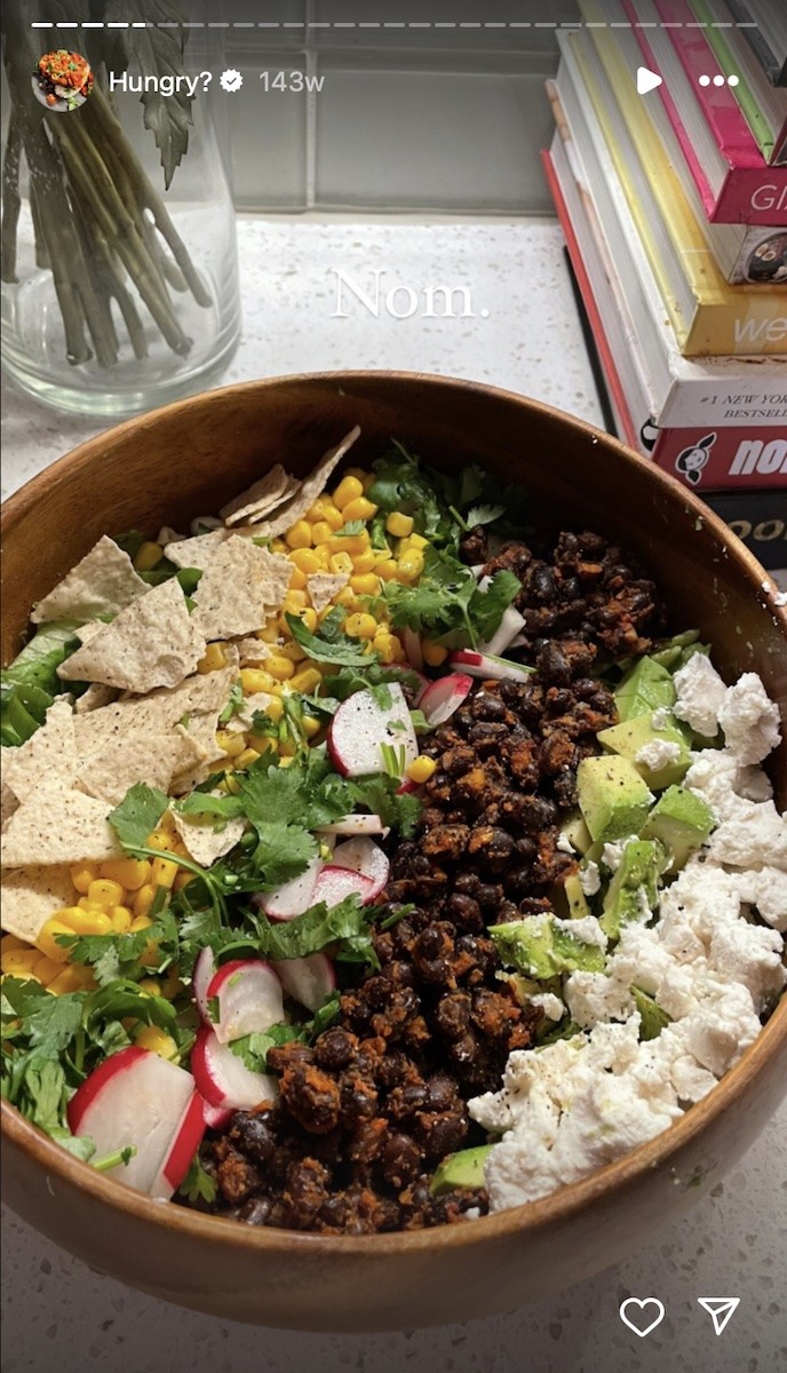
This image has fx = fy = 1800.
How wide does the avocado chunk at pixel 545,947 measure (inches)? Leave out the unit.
0.8
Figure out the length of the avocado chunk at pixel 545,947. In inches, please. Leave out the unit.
1.4
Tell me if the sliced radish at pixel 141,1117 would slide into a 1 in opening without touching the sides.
no
